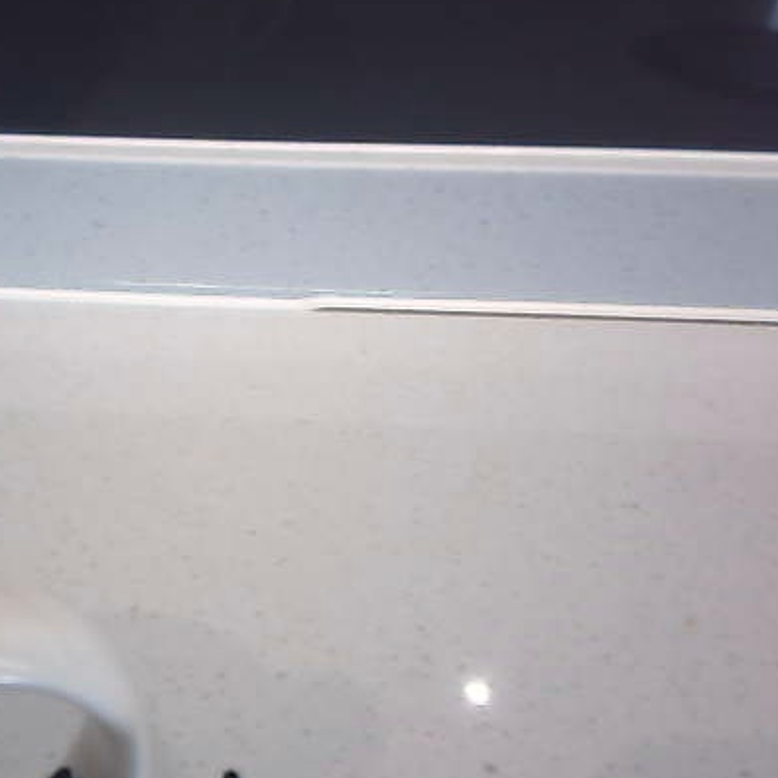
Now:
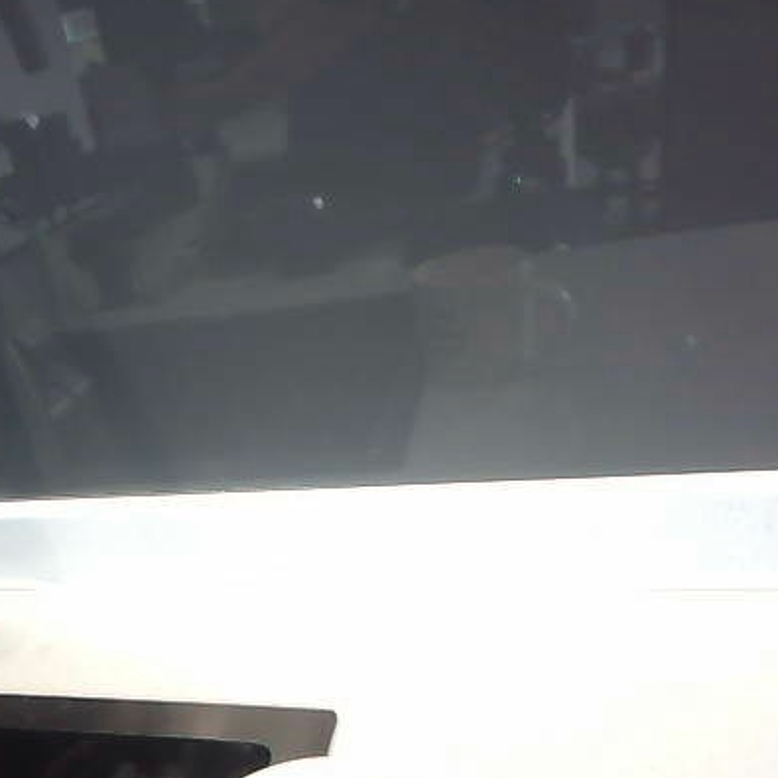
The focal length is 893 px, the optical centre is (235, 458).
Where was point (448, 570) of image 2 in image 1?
[61, 266]
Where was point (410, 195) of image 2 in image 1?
out of view
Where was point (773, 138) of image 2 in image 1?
out of view
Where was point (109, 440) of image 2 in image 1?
out of view
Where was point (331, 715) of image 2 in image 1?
out of view
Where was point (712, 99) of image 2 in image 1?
out of view
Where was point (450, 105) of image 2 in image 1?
out of view
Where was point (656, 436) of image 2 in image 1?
[359, 74]
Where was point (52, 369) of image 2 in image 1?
out of view
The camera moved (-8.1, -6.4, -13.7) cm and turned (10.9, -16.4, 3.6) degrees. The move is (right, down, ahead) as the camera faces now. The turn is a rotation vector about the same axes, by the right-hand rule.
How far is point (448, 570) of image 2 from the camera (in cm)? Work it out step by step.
In image 1: (61, 266)
Lens distortion: small
Without the rotation = (61, 266) rotated by (-10.9, 16.4, -3.6) degrees = (315, 444)
Disparity in x = 315 - 448 = -133 px
Pixels from centre = 315 - 235 = 80 px
Depth = (focal length * move right - pixels from centre * move ahead) / disparity = (893 * (-8.1) - 80 * (-13.7)) / (-133) = (-7233.3 - (-1096)) / (-133) = -6137.3 / (-133) = 46.1 cm
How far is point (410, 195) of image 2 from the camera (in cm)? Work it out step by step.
In image 1: out of view, so can't triangulate
Depth by eye ~ 41.4 cm
